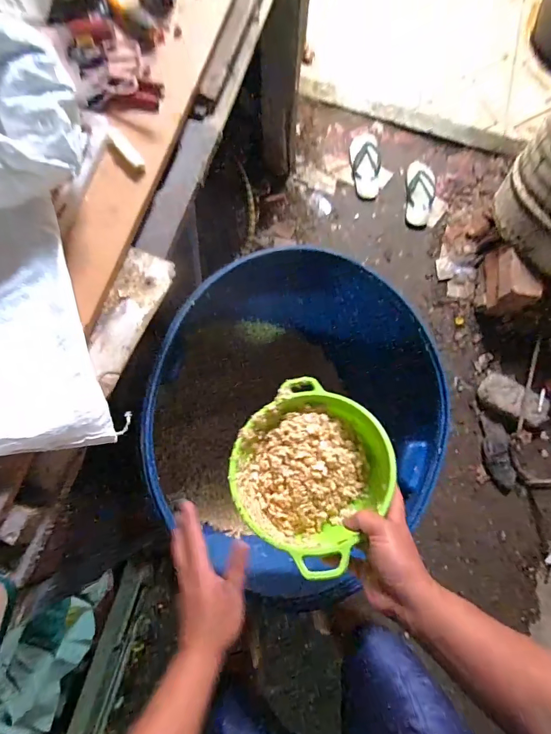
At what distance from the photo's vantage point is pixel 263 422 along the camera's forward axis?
22.32 inches

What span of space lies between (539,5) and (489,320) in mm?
1678

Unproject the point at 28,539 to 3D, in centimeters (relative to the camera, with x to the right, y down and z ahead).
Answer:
(-28.7, 20.0, 46.6)

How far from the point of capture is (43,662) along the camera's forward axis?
811 millimetres

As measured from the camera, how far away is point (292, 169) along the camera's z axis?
1.45m

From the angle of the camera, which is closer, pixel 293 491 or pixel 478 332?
pixel 293 491

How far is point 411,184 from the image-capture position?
1.53 m

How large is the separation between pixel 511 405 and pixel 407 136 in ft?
3.70

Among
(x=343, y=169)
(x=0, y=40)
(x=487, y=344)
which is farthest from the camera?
(x=343, y=169)

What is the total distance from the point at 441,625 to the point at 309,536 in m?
0.19

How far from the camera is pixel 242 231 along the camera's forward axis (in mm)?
1119

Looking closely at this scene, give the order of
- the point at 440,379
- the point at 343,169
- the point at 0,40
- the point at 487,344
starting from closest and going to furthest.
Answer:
1. the point at 0,40
2. the point at 440,379
3. the point at 487,344
4. the point at 343,169

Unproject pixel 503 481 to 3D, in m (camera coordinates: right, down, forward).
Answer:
(0.734, 0.370, 1.289)

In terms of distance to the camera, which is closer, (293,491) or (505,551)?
(293,491)

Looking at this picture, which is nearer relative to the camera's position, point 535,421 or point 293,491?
point 293,491

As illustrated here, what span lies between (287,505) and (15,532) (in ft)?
1.06

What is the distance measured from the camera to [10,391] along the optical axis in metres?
0.46

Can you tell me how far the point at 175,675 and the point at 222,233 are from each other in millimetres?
949

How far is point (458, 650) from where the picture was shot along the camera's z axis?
1.219ft

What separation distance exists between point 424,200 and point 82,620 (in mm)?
1729

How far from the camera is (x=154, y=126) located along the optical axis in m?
0.58

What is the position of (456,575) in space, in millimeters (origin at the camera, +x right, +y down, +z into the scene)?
(554, 638, 1226)

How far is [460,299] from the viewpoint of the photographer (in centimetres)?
144.5
